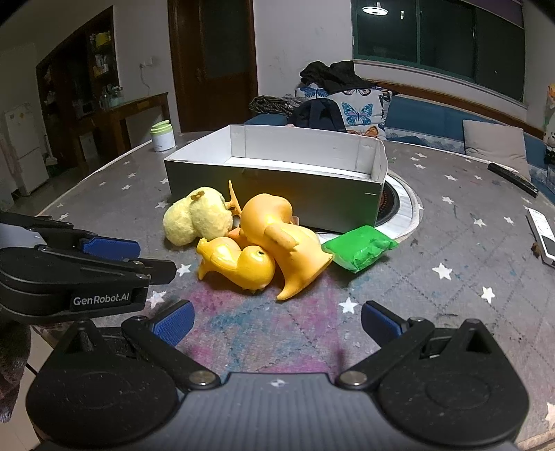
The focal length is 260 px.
**What's the camera depth reading for the green packet at pixel (359, 248)?
A: 482 mm
B: 105 mm
C: 224 mm**
C: 224 mm

**From this vantage point, how far off is the surface at (437, 360)?
A: 7 mm
B: 28 mm
C: 56 mm
D: 14 mm**
C: 56 mm

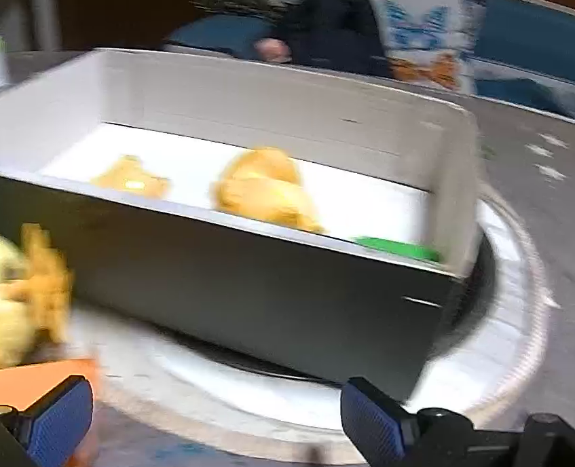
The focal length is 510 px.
**What's the camera depth reading for the round white mat at pixel (514, 295)?
A: 535 mm
B: 269 mm
C: 1062 mm**
B: 269 mm

**From this vantage point, how far off is the surface at (132, 34)?
A: 2313 mm
B: 1168 mm**
A: 2313 mm

